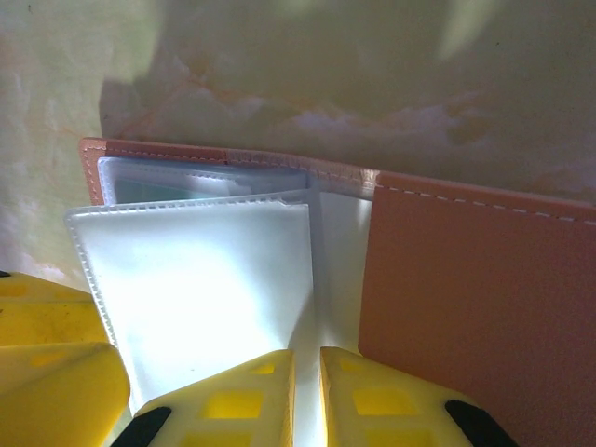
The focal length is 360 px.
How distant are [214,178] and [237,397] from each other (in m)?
0.047

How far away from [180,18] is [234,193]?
4.9cm

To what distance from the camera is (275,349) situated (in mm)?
94

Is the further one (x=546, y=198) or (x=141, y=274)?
(x=141, y=274)

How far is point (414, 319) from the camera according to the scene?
75 millimetres

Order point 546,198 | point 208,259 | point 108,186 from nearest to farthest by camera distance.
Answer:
point 546,198 < point 208,259 < point 108,186

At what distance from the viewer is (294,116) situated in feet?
0.282

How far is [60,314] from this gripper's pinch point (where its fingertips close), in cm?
6.8

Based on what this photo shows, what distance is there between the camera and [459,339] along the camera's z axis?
72 millimetres

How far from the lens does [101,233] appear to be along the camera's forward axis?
7.9 centimetres

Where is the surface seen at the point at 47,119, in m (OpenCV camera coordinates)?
(-0.093, -0.038, 0.132)

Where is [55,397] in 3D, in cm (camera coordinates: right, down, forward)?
(-4.4, 3.1, 6.4)

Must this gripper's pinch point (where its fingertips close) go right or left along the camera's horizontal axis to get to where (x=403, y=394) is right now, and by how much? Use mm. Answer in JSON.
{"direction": "right", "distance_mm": 18}

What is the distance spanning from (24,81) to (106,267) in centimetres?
9.7

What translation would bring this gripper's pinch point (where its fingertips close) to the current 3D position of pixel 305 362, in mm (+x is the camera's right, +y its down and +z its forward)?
(0, 1, 4)

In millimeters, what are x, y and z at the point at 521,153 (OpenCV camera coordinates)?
(41, -13, 67)

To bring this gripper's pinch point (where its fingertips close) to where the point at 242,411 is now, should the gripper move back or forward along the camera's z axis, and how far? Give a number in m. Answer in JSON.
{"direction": "back", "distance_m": 0.021}

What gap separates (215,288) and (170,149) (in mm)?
44

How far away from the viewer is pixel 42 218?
15.7 centimetres

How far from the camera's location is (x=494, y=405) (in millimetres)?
73

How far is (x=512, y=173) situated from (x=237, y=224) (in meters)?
0.055

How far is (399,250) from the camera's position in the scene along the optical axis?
0.237ft

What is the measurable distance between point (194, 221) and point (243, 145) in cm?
2.8

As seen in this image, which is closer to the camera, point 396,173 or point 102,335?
point 396,173

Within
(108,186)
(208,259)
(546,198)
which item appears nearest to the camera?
(546,198)

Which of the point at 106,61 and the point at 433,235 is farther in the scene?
the point at 106,61

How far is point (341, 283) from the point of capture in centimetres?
9.3
